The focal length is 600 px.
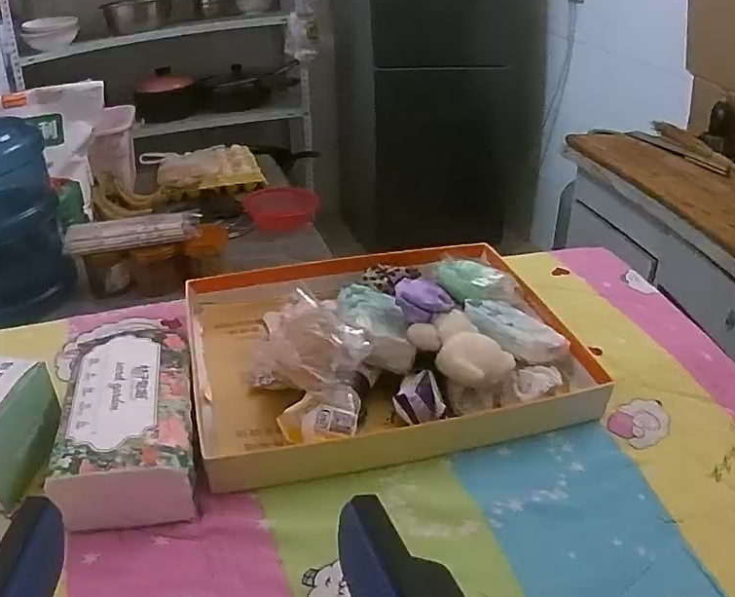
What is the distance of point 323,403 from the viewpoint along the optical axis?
0.391m

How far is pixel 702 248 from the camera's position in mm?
958

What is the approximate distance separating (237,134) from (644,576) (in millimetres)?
2144

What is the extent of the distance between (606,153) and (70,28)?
5.526 feet

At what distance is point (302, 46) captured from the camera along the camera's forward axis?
1.918m

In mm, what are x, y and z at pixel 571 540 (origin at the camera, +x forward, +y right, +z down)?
(339, 136, 144)

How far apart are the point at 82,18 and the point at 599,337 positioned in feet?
7.127

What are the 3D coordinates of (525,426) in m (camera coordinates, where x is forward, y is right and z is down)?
(0.407, 0.115, 0.086)

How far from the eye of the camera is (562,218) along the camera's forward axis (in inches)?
69.62

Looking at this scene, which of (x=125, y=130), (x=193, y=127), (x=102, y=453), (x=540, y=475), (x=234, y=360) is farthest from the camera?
(x=193, y=127)

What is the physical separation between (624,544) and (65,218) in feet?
4.186

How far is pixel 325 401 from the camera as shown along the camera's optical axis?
392 millimetres

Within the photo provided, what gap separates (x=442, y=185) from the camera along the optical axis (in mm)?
2219

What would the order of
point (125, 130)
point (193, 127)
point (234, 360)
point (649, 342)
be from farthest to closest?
point (193, 127) > point (125, 130) > point (649, 342) > point (234, 360)

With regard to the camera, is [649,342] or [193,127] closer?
[649,342]

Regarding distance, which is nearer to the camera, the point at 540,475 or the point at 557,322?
the point at 540,475

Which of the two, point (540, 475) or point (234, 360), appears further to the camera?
point (234, 360)

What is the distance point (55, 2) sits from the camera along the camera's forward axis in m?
1.846

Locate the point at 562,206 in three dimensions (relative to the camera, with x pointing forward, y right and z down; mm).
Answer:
(1786, 618, -285)

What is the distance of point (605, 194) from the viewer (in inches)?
49.18

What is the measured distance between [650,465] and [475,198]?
1.982m

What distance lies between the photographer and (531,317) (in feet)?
1.600

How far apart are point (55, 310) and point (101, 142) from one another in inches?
21.31
